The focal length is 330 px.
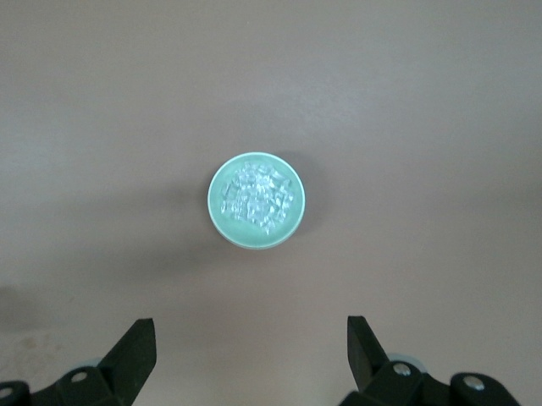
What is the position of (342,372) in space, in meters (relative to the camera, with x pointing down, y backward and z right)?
(0.293, -0.565, 0.121)

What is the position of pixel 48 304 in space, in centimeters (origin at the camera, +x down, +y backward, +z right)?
(16.4, -53.4, -36.9)

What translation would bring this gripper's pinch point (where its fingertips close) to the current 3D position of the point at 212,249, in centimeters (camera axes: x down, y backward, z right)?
(1.1, -35.6, -8.5)

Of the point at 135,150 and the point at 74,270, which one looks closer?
the point at 135,150

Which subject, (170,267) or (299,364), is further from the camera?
(299,364)

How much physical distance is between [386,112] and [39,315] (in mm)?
644

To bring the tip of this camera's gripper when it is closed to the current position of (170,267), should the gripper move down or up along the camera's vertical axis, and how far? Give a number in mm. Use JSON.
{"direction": "down", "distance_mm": 42}

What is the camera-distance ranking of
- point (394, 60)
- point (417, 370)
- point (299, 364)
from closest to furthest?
point (417, 370) → point (394, 60) → point (299, 364)

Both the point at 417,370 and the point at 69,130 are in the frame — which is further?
the point at 69,130

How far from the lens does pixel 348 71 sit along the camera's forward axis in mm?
472

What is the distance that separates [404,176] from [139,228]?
419mm

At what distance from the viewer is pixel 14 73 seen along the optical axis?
1.531 feet

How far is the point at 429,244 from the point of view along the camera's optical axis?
52.3 cm

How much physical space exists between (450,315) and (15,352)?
0.74 m

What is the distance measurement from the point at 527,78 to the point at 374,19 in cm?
24.2

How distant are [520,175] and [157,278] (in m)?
0.59

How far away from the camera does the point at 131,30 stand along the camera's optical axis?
458 mm

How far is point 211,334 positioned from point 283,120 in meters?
0.37

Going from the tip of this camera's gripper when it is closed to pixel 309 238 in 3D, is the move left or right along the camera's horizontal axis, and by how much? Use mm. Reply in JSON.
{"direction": "right", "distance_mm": 69}

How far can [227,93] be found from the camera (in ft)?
1.56

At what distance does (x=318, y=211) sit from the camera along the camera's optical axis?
510mm

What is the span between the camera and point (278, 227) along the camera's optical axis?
0.48 meters

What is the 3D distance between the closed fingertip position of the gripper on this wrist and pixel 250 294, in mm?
383

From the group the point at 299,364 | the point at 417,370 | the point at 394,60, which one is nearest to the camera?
the point at 417,370

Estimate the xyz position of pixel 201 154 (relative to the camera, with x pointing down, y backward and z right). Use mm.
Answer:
(-75, -492, -106)

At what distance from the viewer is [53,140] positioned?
0.48m

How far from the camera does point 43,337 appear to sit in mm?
546
